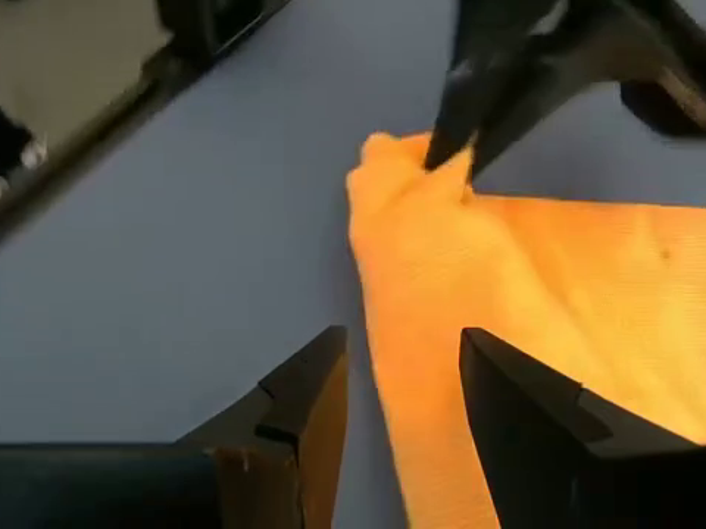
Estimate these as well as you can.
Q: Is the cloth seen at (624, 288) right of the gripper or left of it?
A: Easy: right.
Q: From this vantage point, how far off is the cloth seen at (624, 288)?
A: Maybe 7.7 inches.
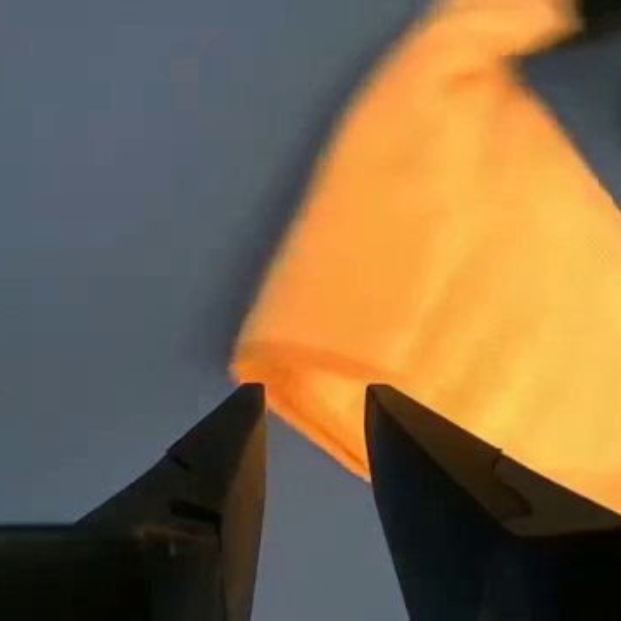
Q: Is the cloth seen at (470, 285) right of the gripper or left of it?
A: Easy: right.
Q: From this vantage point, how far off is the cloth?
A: Maybe 8.1 inches.
